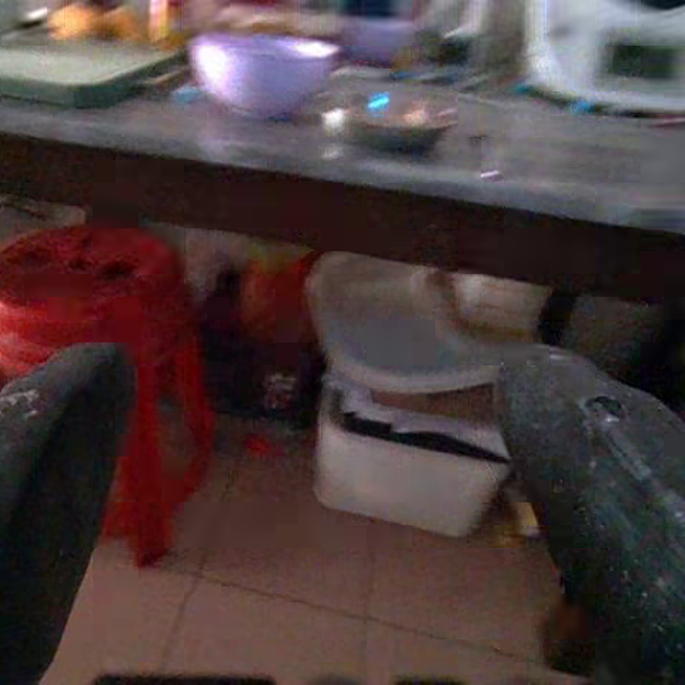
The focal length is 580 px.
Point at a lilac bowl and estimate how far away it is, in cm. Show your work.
Location: (264, 77)
Edge pixels: (194, 72), (325, 80)
Apparent size = √((325 − 194)² + (80 − 72)²) = 131 px
Physical size ≈ 12.6 cm
Distance = focal length × physical size / apparent size = 580 × 12.6 / 131 = 55.8 cm
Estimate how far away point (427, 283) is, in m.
1.174
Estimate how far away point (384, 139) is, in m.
0.503
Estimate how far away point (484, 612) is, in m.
0.941
